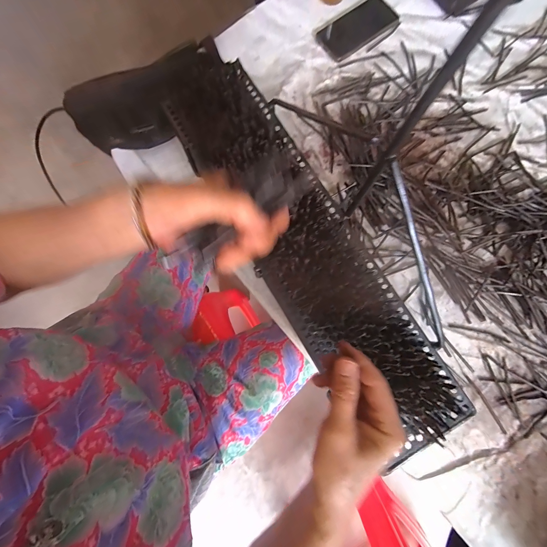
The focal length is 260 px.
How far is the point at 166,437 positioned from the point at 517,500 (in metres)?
0.514

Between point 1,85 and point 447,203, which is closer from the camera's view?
point 447,203

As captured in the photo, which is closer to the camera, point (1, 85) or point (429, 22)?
point (429, 22)

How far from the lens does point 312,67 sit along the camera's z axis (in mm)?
504

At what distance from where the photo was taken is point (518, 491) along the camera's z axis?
38.2 centimetres

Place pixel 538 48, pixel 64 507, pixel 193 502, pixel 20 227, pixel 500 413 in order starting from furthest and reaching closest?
pixel 538 48 → pixel 500 413 → pixel 193 502 → pixel 20 227 → pixel 64 507

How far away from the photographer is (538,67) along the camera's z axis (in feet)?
1.634

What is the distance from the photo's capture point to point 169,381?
34.3cm

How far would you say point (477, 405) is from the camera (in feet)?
1.301

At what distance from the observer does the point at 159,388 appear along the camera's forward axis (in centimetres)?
33.2

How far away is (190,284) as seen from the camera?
515 mm

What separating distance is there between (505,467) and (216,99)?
685 mm

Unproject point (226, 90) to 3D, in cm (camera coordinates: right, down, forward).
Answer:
(-6.7, -25.8, 36.3)

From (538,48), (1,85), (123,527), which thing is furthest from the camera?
(1,85)

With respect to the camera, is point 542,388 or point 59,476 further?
point 542,388

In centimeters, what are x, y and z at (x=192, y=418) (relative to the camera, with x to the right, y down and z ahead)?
(-11.2, 20.1, 35.6)

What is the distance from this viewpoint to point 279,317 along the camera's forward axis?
0.423m

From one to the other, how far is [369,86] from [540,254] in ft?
1.390

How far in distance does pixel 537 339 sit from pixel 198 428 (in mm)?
544

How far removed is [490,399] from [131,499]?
0.491 metres

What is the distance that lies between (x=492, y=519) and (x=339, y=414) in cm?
40.2

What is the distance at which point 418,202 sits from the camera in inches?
17.53

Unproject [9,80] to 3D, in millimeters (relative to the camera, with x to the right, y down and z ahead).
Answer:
(-1193, -870, 1160)
